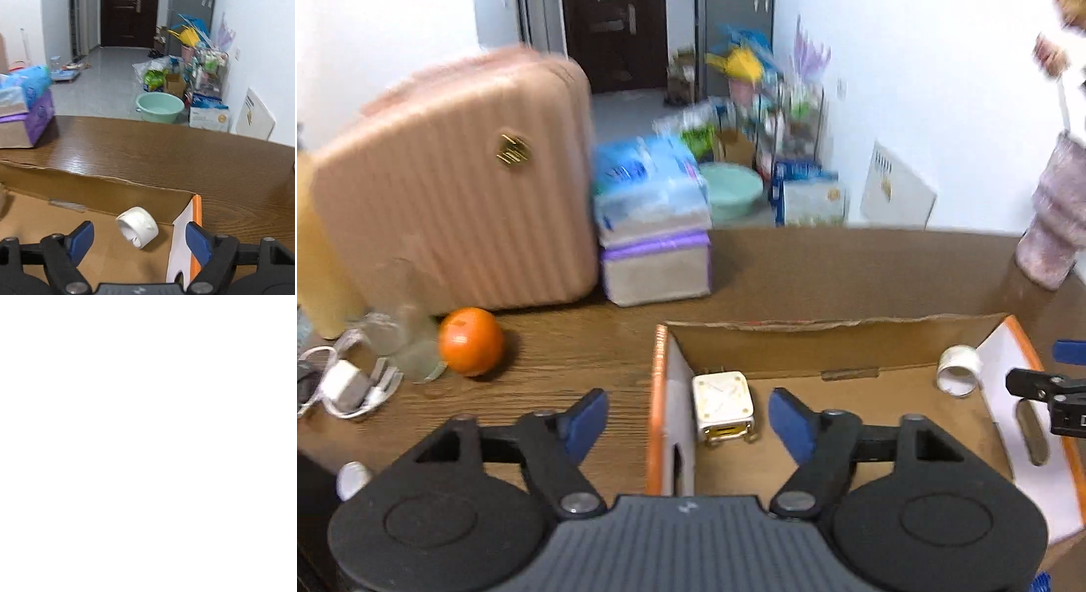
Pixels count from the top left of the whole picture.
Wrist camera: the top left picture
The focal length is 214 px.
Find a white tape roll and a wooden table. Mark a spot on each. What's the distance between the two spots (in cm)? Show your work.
White tape roll: at (137, 227), depth ~ 21.6 cm
Wooden table: at (197, 157), depth ~ 36.9 cm
Difference in the image plane ~ 13.3 cm
Depth difference = 36.9 - 21.6 = 15.3 cm
Straight-line distance = sqrt(difference in the image plane**2 + depth difference**2) = sqrt(13.3**2 + 15.3**2) = 20.3 cm
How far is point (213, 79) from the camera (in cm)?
164.5
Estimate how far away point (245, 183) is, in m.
0.332
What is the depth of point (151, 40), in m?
3.739
